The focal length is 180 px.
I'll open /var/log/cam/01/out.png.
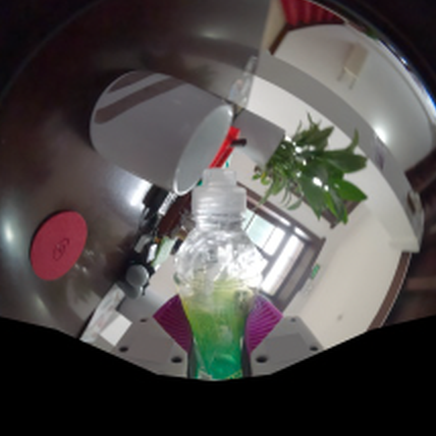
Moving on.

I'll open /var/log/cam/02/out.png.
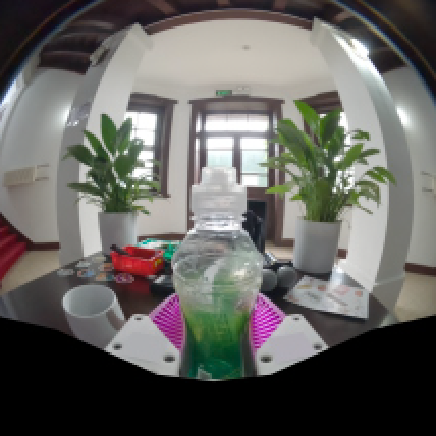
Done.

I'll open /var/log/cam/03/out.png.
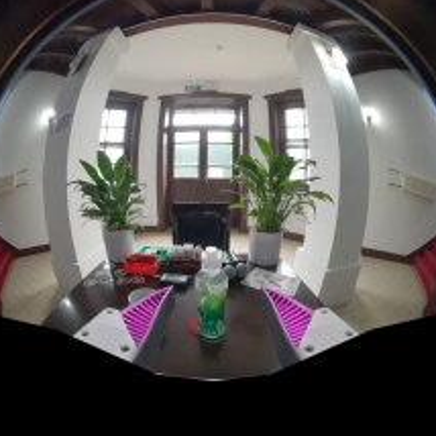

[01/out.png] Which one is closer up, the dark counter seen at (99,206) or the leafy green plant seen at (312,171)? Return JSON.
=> {"estimate": "dark counter"}
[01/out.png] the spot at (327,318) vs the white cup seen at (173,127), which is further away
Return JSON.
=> {"estimate": "spot at (327,318)"}
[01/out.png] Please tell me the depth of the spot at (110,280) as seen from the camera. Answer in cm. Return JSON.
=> {"estimate_cm": 31.0}
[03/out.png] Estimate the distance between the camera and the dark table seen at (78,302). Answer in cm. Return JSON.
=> {"estimate_cm": 39.5}
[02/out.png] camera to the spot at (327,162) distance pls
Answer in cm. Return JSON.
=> {"estimate_cm": 46.9}
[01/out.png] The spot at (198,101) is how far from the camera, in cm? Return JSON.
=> {"estimate_cm": 9.6}
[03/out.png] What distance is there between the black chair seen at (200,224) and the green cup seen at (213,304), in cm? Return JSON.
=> {"estimate_cm": 88.1}
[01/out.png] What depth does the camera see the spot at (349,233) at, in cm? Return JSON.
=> {"estimate_cm": 300.2}
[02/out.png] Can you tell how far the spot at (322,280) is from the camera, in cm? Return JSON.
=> {"estimate_cm": 41.2}
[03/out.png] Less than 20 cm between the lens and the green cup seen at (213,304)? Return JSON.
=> {"estimate": false}
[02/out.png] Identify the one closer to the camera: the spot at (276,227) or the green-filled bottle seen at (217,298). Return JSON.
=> {"estimate": "green-filled bottle seen at (217,298)"}
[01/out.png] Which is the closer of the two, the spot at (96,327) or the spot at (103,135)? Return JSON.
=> {"estimate": "spot at (103,135)"}
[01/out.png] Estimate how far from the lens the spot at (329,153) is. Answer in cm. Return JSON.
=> {"estimate_cm": 44.4}
